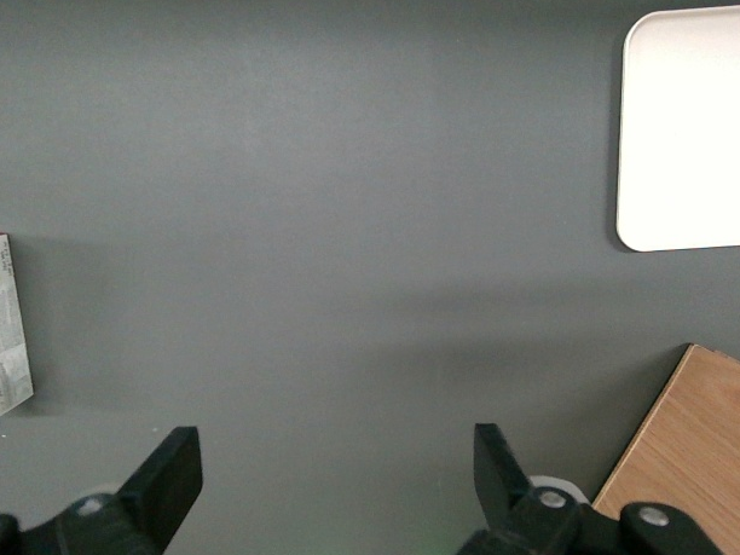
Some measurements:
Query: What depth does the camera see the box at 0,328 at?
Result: about 0.579 metres
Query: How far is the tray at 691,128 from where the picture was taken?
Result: about 0.540 metres
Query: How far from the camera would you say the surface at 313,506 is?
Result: about 0.644 metres
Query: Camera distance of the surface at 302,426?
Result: about 0.619 metres
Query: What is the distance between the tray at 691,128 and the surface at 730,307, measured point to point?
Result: about 0.231 metres
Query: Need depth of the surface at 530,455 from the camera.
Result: about 0.629 metres
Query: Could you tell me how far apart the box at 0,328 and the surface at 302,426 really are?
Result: about 0.397 metres
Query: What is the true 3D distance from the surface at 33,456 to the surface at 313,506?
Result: about 0.386 metres
